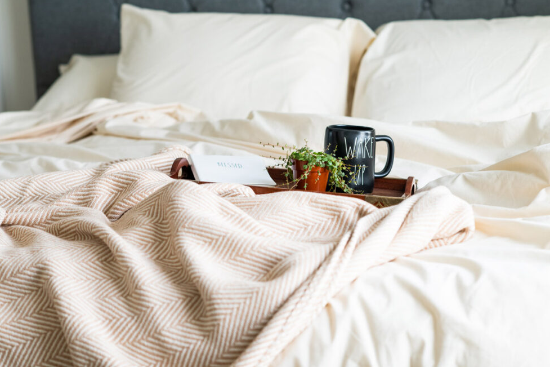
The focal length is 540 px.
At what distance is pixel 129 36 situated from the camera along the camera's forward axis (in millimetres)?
2068

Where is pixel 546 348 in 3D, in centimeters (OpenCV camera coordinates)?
(28, 17, 54)

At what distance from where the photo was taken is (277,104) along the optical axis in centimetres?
178

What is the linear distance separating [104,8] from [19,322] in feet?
6.68

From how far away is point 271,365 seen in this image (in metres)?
0.54

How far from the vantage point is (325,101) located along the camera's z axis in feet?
5.94

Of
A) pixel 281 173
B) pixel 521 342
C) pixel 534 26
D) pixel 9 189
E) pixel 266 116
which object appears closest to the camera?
pixel 521 342

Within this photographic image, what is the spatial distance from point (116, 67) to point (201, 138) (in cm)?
98

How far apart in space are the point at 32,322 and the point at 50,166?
0.67 meters

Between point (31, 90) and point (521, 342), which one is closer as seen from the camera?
point (521, 342)

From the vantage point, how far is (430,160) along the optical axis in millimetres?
1235

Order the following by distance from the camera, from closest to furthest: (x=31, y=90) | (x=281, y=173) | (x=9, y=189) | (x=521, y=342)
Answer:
(x=521, y=342) < (x=9, y=189) < (x=281, y=173) < (x=31, y=90)

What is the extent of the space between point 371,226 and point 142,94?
1.42 metres

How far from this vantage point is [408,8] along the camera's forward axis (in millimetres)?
2089

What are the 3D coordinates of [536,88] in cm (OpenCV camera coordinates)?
(75, -27, 154)

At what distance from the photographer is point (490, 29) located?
5.64 feet

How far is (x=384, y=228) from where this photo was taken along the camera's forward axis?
634 millimetres

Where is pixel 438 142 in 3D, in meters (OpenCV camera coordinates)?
(0.38, -0.09, 1.24)

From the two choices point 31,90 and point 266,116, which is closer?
point 266,116

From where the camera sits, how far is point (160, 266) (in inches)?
25.6

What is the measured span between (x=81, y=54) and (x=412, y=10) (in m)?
1.46

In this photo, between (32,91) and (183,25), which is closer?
(183,25)

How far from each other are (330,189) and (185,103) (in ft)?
3.33
